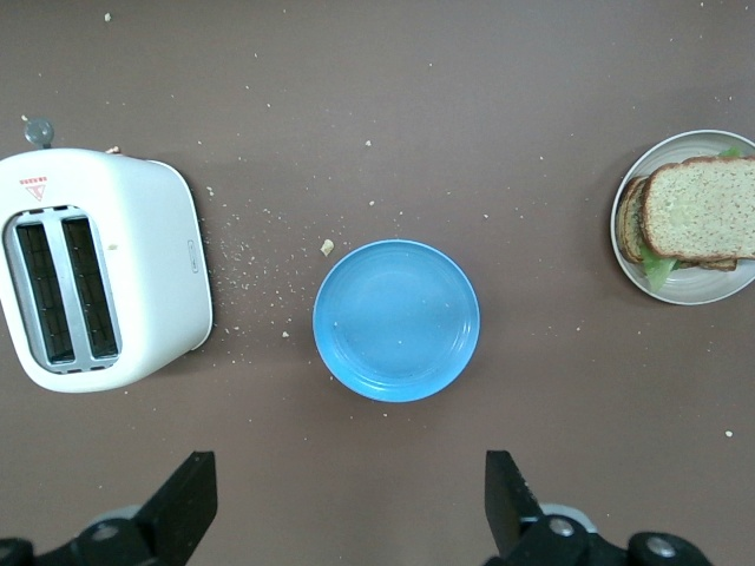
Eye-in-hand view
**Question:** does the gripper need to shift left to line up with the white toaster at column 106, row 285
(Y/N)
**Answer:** Y

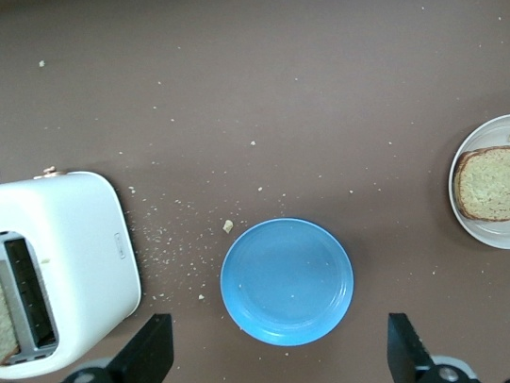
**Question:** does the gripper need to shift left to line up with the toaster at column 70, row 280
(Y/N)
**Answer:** Y

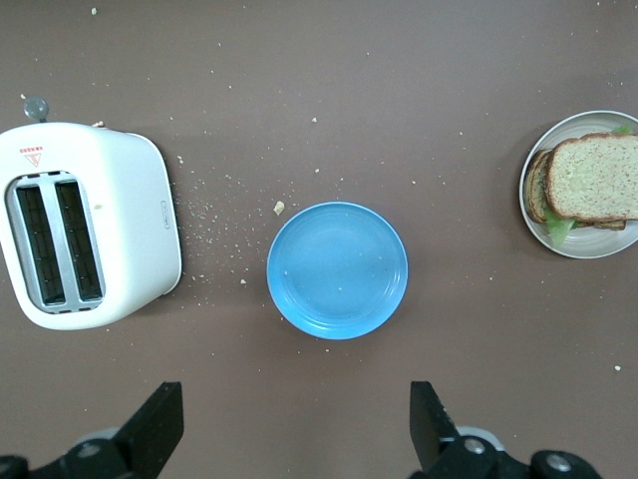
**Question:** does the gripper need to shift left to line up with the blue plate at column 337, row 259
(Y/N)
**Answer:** N

